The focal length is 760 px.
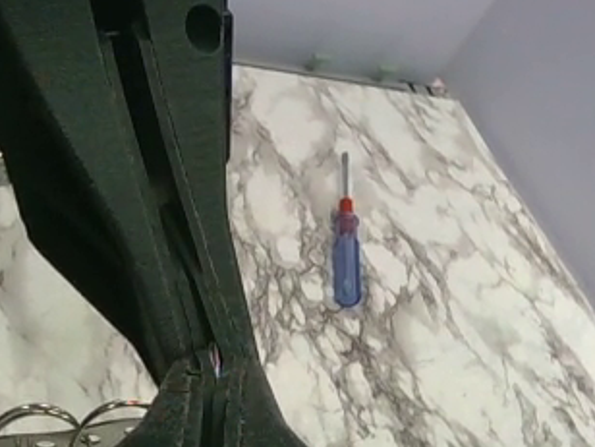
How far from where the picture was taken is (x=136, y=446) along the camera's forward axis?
9.4 centimetres

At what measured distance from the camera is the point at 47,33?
0.449 ft

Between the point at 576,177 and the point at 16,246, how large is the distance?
603mm

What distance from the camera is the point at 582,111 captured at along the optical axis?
2.799ft

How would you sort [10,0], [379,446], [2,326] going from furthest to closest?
[379,446]
[2,326]
[10,0]

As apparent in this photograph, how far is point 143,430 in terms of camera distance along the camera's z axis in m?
0.100

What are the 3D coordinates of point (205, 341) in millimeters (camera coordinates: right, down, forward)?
(-19, 24, 155)

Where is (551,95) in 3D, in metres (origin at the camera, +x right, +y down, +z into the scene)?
(0.288, -0.144, 0.888)

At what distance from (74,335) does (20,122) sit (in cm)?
37.1

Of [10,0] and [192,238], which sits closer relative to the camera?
[10,0]

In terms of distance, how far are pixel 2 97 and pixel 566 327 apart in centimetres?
71.1

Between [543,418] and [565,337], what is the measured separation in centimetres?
11.9

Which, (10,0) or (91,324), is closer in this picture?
(10,0)

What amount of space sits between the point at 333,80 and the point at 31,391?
543 mm

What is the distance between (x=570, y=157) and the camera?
0.862 metres

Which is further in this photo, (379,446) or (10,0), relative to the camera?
(379,446)

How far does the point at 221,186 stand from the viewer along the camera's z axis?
158mm

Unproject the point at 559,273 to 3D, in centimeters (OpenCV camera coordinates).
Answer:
(28.3, 5.5, 83.4)

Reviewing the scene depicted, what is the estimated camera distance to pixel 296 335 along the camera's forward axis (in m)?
0.602

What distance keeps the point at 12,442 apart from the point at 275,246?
288 mm

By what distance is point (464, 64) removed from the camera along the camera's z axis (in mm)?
999

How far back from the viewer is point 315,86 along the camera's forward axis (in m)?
0.855

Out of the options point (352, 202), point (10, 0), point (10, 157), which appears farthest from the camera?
point (352, 202)
